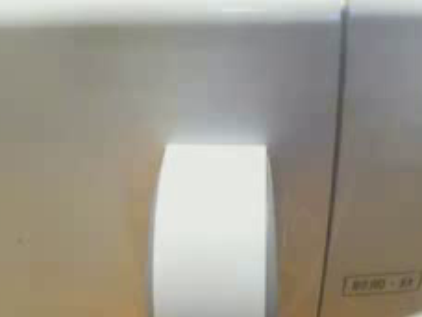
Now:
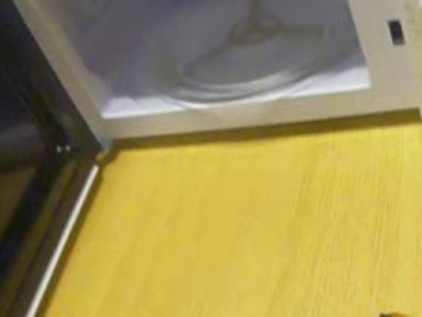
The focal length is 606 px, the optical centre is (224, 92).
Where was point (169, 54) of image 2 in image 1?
out of view
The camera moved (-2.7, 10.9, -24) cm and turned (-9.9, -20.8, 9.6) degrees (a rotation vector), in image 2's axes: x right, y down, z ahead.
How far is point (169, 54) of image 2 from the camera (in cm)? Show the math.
Same point in image 1: out of view, so can't triangulate
Estimated depth ~ 57.2 cm
